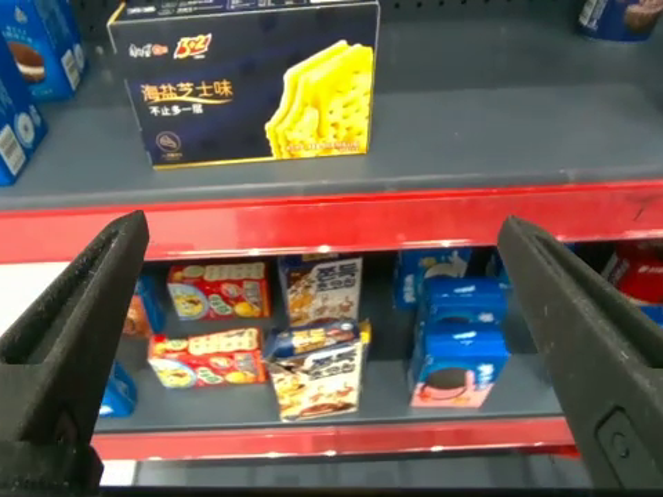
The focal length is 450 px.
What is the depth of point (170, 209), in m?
0.297
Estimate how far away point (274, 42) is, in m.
0.267
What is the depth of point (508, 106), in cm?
36.2
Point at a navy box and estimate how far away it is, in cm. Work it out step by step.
Location: (246, 69)
Edge pixels: (126, 83), (372, 83)
Size in the image = 372 - 126 = 246 px
True size ≈ 15.4 cm
Distance = focal length · true size / size in the image = 450 · 15.4 / 246 = 28.2 cm
